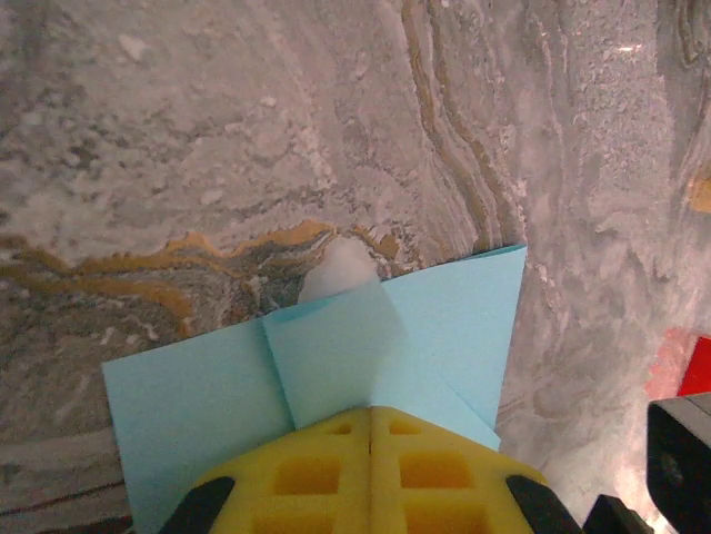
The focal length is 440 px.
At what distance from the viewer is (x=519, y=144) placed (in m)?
0.10

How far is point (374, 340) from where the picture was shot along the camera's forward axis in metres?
0.09

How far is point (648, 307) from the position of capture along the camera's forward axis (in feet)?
0.72

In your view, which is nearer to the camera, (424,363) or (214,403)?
(214,403)

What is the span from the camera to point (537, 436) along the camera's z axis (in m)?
0.17

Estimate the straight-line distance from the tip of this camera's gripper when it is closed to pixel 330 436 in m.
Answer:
0.02

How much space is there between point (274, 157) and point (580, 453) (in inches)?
8.68

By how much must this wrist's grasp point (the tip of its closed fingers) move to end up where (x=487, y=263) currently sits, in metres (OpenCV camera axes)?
(0.030, -0.036, 0.014)

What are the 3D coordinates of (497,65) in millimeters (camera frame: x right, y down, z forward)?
(28, -42, 90)

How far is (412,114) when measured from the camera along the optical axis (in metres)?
0.08

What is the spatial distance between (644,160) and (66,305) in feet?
0.60

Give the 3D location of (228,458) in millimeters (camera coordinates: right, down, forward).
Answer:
(-22, 31, 71)

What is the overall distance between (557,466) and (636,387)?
0.09 metres

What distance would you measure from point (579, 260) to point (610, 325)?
0.06m

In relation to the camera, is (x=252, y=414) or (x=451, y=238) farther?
(x=451, y=238)

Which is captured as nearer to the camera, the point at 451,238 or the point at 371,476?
the point at 371,476

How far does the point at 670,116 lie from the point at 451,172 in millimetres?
130

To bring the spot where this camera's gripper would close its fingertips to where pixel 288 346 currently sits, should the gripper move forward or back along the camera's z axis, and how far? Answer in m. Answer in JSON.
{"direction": "back", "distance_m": 0.020}

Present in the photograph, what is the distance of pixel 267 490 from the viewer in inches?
2.44

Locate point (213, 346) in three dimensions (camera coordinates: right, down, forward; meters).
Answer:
(-0.022, 0.012, 0.064)

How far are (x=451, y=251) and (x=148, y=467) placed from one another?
0.07m

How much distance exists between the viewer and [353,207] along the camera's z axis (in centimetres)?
7.6

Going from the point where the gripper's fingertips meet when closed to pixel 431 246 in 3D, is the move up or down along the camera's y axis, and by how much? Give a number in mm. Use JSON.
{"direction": "up", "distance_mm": 40}

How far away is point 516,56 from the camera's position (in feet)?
0.31

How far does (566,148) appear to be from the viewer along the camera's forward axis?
0.12m
